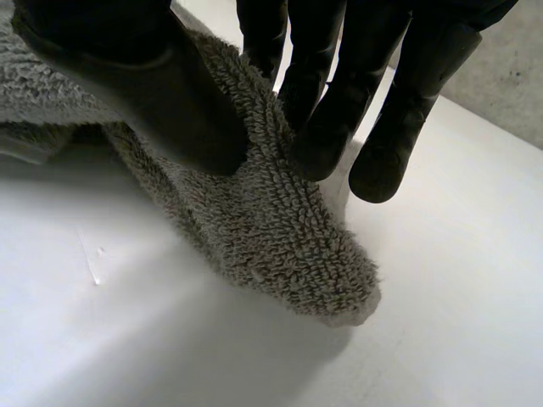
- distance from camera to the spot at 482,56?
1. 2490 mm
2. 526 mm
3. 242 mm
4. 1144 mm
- 2
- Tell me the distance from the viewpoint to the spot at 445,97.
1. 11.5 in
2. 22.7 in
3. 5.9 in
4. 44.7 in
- 2
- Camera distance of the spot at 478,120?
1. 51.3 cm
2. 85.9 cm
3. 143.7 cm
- 1
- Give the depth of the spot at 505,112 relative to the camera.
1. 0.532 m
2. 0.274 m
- 1
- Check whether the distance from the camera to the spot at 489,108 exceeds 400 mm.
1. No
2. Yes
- 2
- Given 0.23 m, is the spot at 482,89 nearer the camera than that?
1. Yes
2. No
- 2
